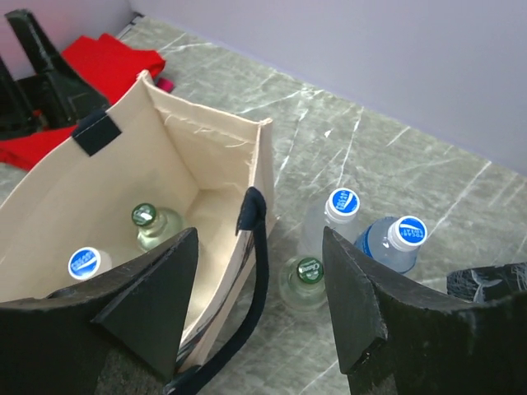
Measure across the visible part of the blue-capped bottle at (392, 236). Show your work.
True span ≈ 5.6 cm
Edges: (371, 225), (418, 250)
Span in the image = √((418 - 371)² + (250 - 225)²) = 53 px
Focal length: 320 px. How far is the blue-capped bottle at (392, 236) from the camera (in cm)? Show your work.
Depth = focal length · true span / span in the image = 320 · 5.6 / 53 = 33.8 cm
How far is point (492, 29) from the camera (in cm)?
40.8
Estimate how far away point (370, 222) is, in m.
0.521
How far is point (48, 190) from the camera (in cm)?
28.8
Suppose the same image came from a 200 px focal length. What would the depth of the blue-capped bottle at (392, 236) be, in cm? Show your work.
Depth = focal length · true span / span in the image = 200 · 5.6 / 53 = 21.1 cm
